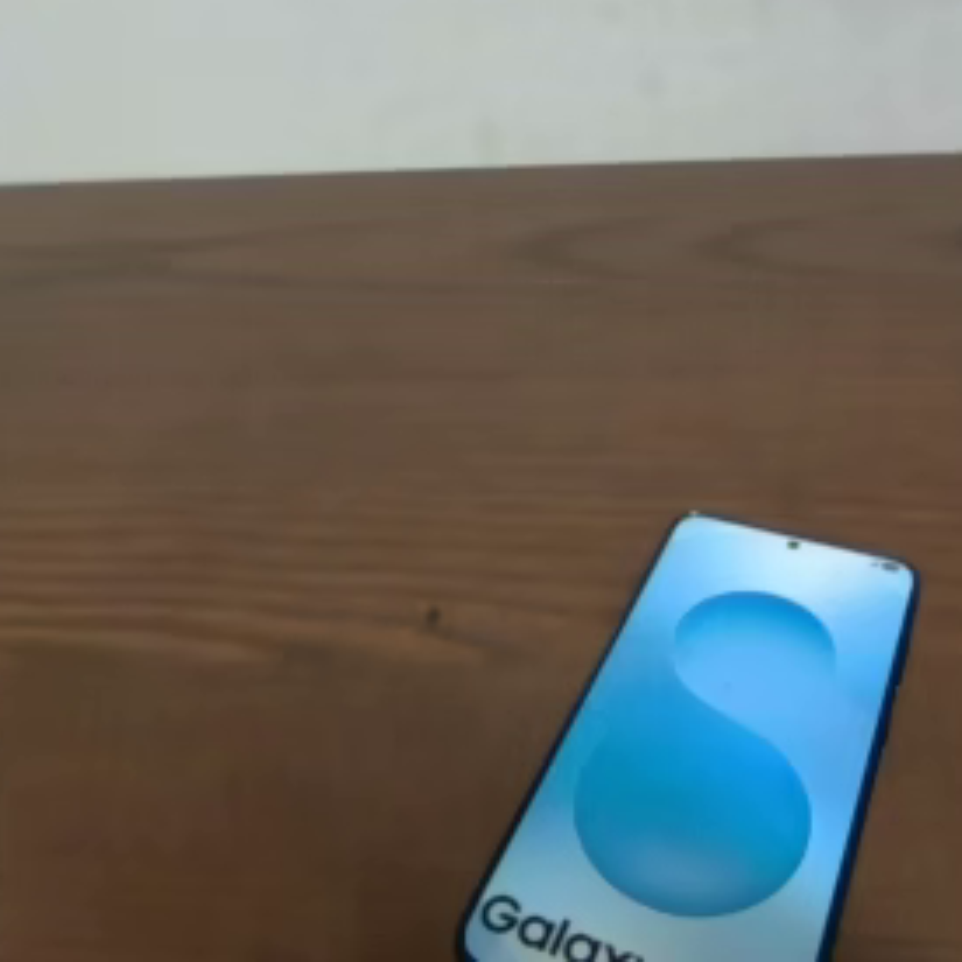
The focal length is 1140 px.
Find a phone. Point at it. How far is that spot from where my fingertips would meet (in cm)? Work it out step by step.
Where the fingertips would meet: at (505, 735), depth: about 9.5 cm
Phone: at (683, 841), depth: about 25.9 cm
Forward = object depth - fingertip depth = 25.9 - 9.5 = 16.4 cm
Right of the fingertips: about 3.9 cm
Down from the fingertips: about 8.3 cm
Distance = sqrt(forward^2 + right^2 + down^2) = sqrt(16.4^2 + 3.9^2 + 8.3^2) = 18.8 cm
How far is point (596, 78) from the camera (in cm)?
60.2
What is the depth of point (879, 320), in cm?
46.7
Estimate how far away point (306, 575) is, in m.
0.36
